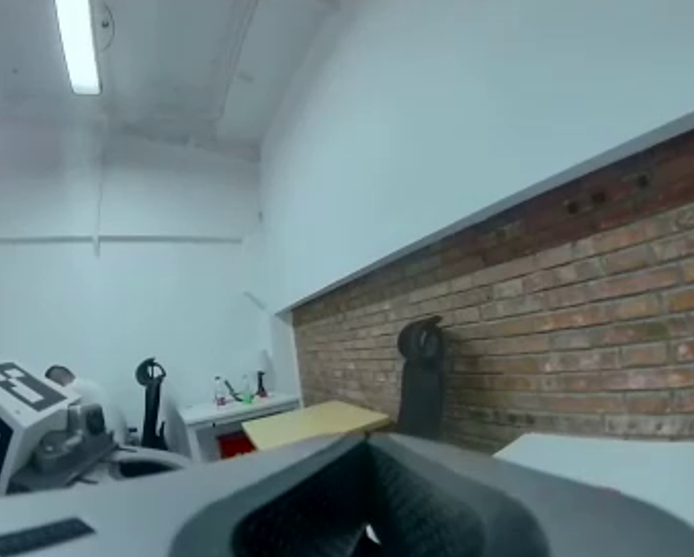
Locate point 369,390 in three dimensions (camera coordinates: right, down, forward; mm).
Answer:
(107, 568, 1516)

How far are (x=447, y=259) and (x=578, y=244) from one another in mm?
472

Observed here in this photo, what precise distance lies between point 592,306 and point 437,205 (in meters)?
0.54

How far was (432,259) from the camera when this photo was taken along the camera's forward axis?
1.15 meters

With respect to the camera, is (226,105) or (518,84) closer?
(518,84)

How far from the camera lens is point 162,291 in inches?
82.34

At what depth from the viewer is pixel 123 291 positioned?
1953mm

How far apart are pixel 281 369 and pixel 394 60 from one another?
6.931 ft

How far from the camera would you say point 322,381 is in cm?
201.1

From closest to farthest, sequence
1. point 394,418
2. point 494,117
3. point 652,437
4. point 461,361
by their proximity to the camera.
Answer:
point 652,437, point 494,117, point 461,361, point 394,418

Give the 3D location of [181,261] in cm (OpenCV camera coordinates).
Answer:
(-124.7, -13.2, 222.4)

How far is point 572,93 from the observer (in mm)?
543

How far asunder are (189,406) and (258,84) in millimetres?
2382

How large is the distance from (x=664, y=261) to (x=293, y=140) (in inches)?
82.94

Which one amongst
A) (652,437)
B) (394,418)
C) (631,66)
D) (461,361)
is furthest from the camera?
(394,418)

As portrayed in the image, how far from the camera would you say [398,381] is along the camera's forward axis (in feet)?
4.33

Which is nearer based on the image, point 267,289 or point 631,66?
point 631,66

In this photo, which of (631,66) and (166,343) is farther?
(166,343)

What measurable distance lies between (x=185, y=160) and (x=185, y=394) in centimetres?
186.8

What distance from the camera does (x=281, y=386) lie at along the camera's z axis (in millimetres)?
2280

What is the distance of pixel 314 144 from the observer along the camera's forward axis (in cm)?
176.0

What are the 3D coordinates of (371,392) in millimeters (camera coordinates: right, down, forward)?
(117, 576, 1505)

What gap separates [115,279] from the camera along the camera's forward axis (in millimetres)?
1948
